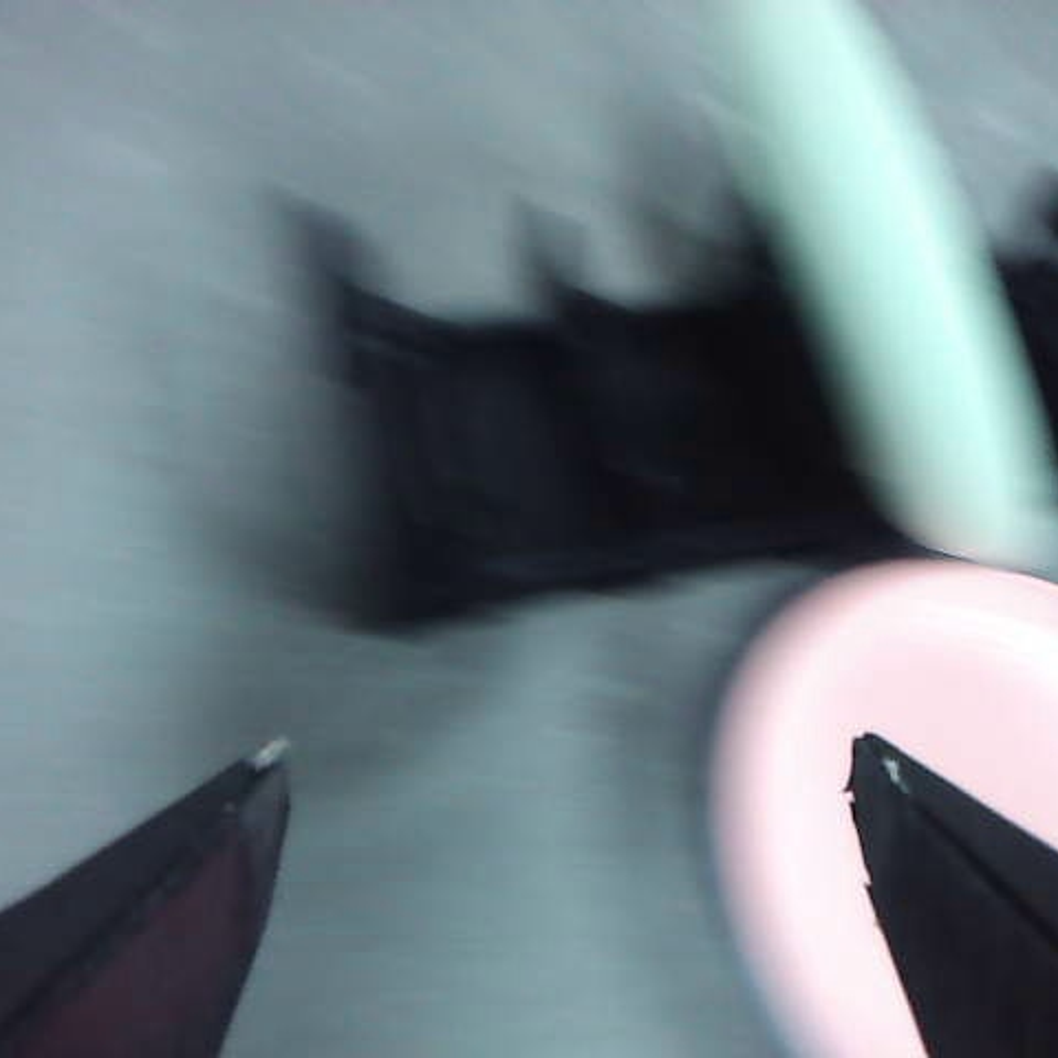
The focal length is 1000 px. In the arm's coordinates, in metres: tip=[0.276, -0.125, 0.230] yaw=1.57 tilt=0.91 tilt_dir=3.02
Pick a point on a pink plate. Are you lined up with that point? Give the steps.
Pink plate: at (1043, 699)
Spot straight below the gripper: (468, 989)
Error right in the picture ≈ 0.207 m
Error up in the picture ≈ 0.101 m
Picture right, in the arm's axes = (cos(yaw), sin(yaw)) = (cos(1.57), sin(1.57)) = (0.001, 1.000)
Picture up, in the arm's axes = (-sin(yaw), cos(yaw)) = (-1.000, 0.001)
Move = error right · picture right + error up · picture up = 0.207 · (0.001, 1.000) + 0.101 · (-1.000, 0.001) = (-0.101, 0.207) m
New position = tip + move = (0.276, -0.125) + (-0.101, 0.207) = (0.175, 0.082) m
Distance to move = √((-0.101)² + 0.207²) = 0.230 m
Lined up (within 0.02 m)? 0.230 ≥ 0.02, so no
